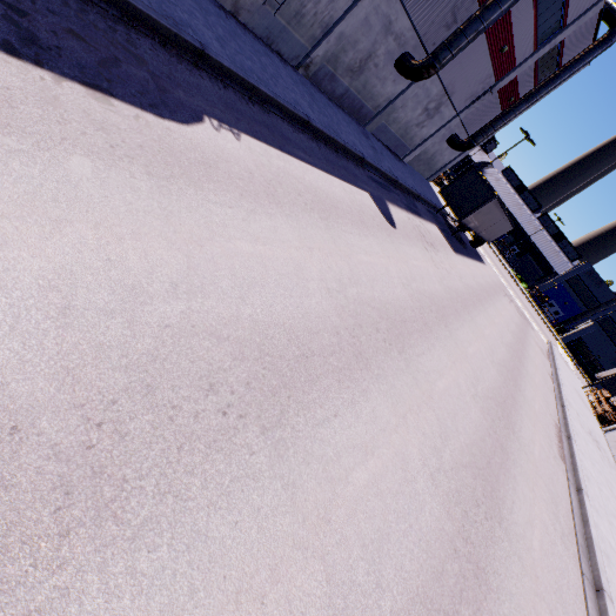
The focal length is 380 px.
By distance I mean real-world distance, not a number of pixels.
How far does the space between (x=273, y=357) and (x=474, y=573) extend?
4.70 m

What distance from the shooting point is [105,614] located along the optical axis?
2526 millimetres

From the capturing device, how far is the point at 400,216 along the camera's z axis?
17452mm

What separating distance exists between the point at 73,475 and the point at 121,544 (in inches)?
23.7

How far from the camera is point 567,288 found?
218 feet

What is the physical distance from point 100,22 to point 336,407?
301 inches

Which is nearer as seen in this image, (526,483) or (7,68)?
(7,68)

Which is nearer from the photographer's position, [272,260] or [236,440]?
[236,440]

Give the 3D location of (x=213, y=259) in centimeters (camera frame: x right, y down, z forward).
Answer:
(-134, -70, 521)

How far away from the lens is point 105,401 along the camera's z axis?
10.3ft

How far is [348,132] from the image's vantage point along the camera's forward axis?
17678 millimetres

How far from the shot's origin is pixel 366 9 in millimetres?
15028

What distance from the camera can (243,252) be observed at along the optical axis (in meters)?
5.90

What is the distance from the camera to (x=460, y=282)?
66.2 ft

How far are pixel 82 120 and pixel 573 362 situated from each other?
6687cm

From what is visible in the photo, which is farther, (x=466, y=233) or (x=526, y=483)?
(x=466, y=233)

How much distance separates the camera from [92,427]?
2.98m

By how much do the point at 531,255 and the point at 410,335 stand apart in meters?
77.5

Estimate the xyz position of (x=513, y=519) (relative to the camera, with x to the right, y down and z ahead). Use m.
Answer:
(4.37, 4.47, 8.61)

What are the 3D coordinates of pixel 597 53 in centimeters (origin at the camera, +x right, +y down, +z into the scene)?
(1997, -1763, 2556)

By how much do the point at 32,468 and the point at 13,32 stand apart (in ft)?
17.4

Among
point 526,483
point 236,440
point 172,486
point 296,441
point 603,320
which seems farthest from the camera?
point 603,320

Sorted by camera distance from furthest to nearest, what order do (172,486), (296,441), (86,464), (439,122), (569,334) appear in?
(569,334)
(439,122)
(296,441)
(172,486)
(86,464)
